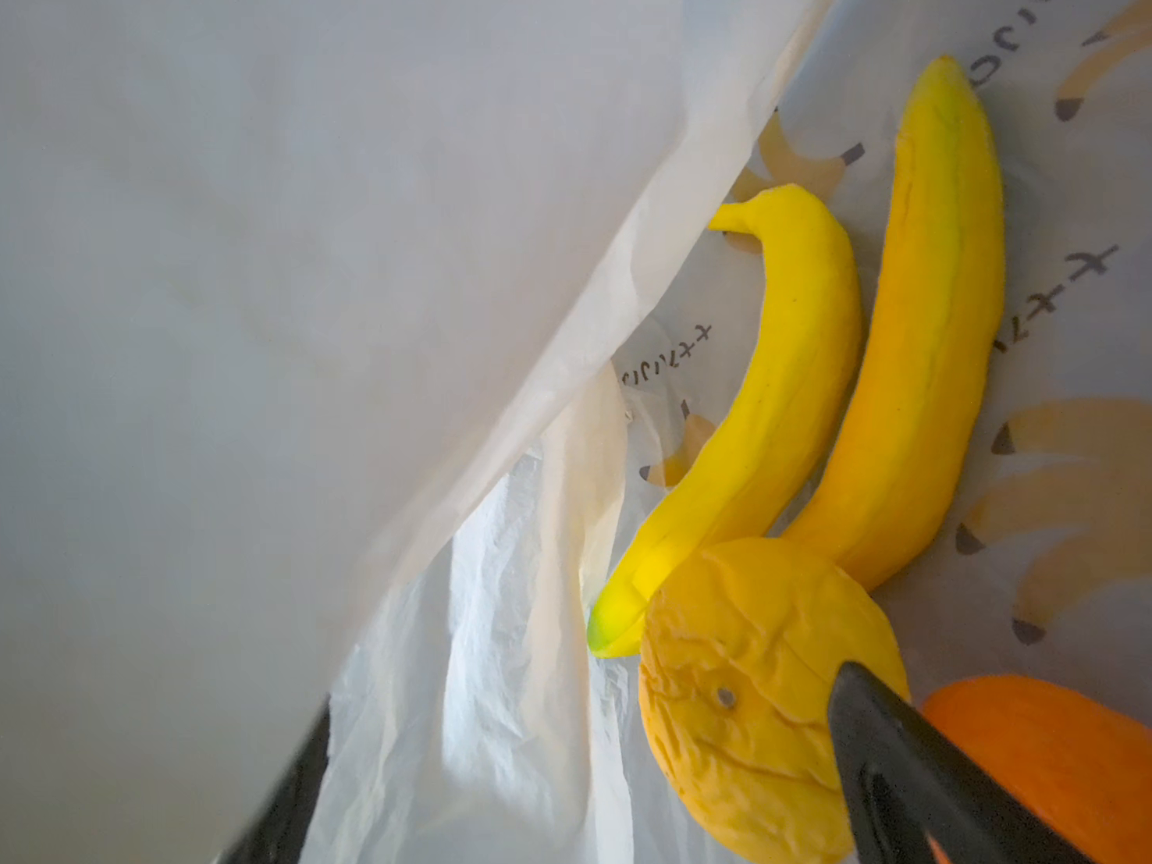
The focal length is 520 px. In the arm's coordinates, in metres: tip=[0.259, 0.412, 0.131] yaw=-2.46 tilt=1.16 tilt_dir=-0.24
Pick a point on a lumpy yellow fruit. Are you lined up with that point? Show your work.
Lumpy yellow fruit: at (741, 710)
Going straight down, the gripper lands at: (726, 692)
Error right in the picture ≈ 0.002 m
Error up in the picture ≈ -0.003 m
Picture right, in the arm's axes = (cos(yaw), sin(yaw)) = (cos(-2.46), sin(-2.46)) = (-0.777, -0.630)
Picture up, in the arm's axes = (-sin(yaw), cos(yaw)) = (0.630, -0.777)
Move = error right × picture right + error up × picture up = 0.002 × (-0.777, -0.630) + (-0.003) × (0.630, -0.777) = (-0.003, 0.001) m
New position = tip + move = (0.259, 0.412) + (-0.003, 0.001) = (0.256, 0.413) m
Distance to move = √((-0.003)² + 0.001²) = 0.003 m
Lined up (within 0.02 m)? 0.003 < 0.02, so yes
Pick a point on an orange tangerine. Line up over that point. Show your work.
Orange tangerine: at (1107, 773)
Going straight down, the gripper lands at: (726, 692)
Error right in the picture ≈ 0.051 m
Error up in the picture ≈ -0.010 m
Picture right, in the arm's axes = (cos(yaw), sin(yaw)) = (cos(-2.46), sin(-2.46)) = (-0.777, -0.630)
Picture up, in the arm's axes = (-sin(yaw), cos(yaw)) = (0.630, -0.777)
Move = error right × picture right + error up × picture up = 0.051 × (-0.777, -0.630) + (-0.010) × (0.630, -0.777) = (-0.046, -0.024) m
New position = tip + move = (0.259, 0.412) + (-0.046, -0.024) = (0.213, 0.388) m
Distance to move = √((-0.046)² + (-0.024)²) = 0.052 m
Lined up before moving (within 0.02 m)? 0.052 ≥ 0.02, so no
